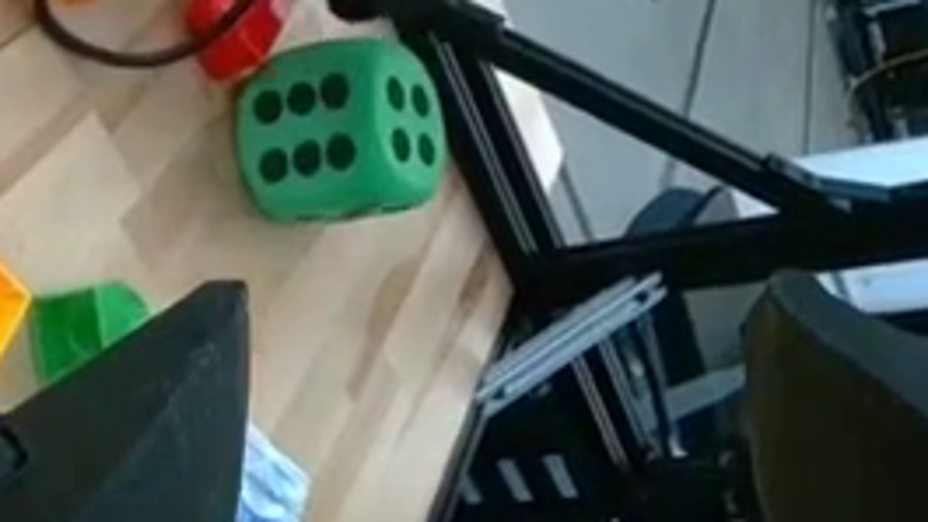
After turning this image 90 degrees to the left, is the green block at pixel (82, 320) in the top or bottom half?
Bottom.

Suppose the frame gets spun around a half turn. Would the green die at pixel (337, 124) then be to the right or left of the green block at pixel (82, 320)?
Left.

Moving your eyes downward from the top of the picture, which do you hit first: the green die at pixel (337, 124) or the green block at pixel (82, 320)?
The green die.

